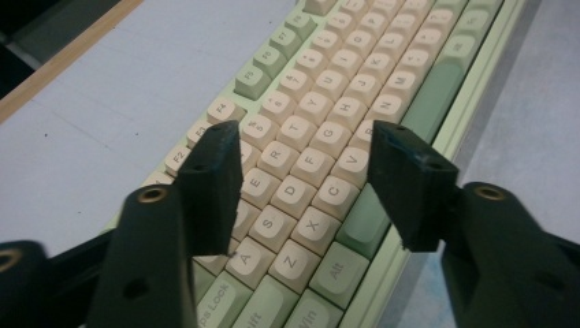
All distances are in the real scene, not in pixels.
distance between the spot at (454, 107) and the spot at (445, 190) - 9.9 cm.
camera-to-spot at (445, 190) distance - 7.7 cm.
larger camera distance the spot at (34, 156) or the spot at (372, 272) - The spot at (34, 156).
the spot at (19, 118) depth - 29.9 cm.
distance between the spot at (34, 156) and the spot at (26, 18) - 141.5 cm.
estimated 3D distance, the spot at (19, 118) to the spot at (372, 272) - 36.7 cm.
